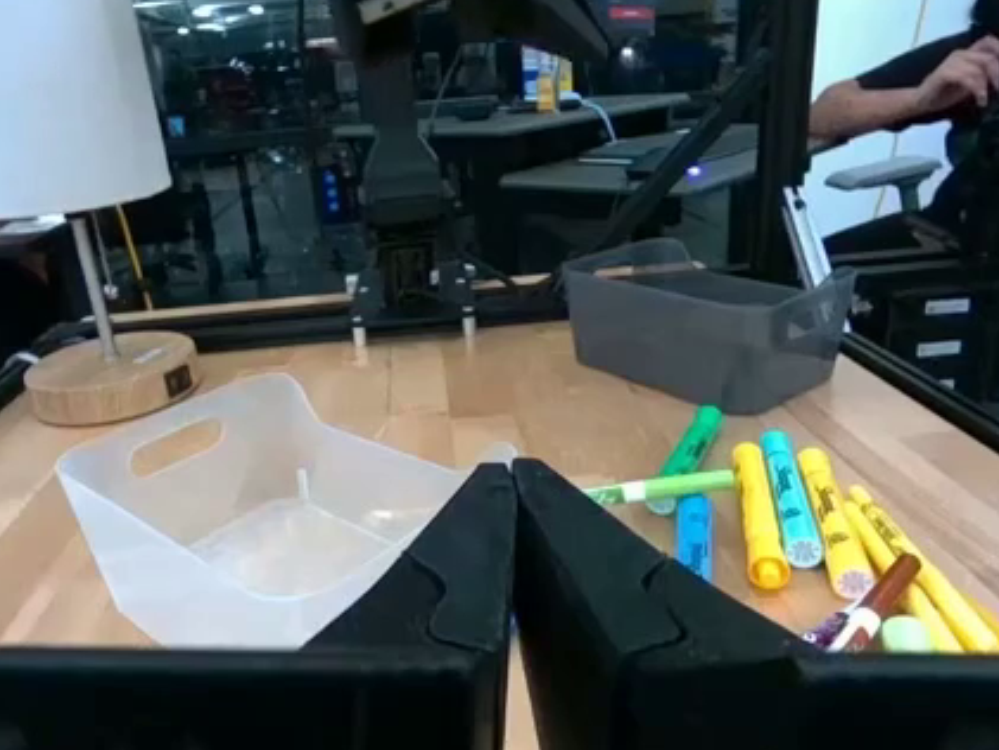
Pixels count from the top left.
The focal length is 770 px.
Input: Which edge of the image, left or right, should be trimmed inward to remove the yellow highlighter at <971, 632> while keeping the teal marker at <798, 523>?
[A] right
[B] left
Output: A
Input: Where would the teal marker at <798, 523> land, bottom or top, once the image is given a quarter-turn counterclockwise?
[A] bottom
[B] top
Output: B
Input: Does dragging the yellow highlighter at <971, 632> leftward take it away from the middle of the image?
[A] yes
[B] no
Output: B
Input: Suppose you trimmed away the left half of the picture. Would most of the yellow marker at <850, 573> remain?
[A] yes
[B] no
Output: A
